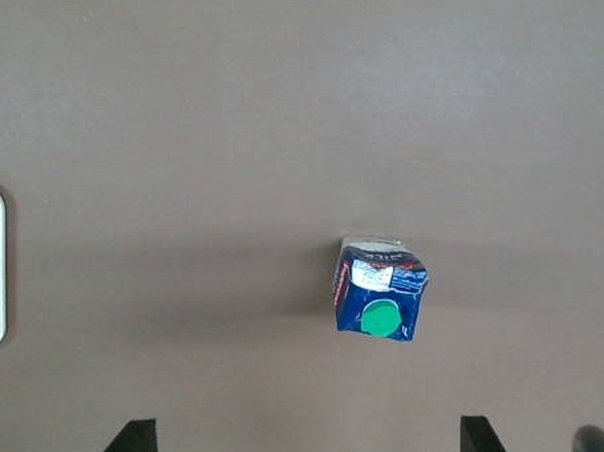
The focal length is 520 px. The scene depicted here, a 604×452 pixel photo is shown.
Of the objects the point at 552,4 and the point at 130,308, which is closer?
the point at 552,4

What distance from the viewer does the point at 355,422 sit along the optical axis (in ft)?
2.176

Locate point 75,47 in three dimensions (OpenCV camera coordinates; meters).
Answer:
(-0.265, -0.210, 0.628)

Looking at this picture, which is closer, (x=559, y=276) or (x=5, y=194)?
(x=559, y=276)

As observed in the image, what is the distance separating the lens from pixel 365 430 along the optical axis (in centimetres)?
66.4

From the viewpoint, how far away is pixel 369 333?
1.418 ft

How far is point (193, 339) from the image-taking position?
0.669 meters

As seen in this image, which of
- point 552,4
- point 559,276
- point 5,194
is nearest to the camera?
point 552,4

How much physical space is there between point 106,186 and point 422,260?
398mm

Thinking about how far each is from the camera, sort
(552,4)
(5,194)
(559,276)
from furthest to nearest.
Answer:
(5,194) → (559,276) → (552,4)

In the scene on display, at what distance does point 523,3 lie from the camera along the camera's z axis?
0.565 metres

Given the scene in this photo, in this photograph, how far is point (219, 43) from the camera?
0.609 meters

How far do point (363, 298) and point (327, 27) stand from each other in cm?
33.4

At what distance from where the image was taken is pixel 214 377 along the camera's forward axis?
0.673m

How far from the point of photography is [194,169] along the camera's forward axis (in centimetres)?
63.5

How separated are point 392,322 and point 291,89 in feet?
1.029

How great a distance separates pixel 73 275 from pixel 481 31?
57.8cm

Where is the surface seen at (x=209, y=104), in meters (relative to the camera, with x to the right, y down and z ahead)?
(-0.108, -0.144, 0.621)

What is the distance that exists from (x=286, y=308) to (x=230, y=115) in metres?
0.245

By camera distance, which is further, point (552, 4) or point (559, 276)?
point (559, 276)

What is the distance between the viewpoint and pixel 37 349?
693 millimetres

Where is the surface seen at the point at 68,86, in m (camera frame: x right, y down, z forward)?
(-0.276, -0.166, 0.636)

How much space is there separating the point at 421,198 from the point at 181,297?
0.325 metres
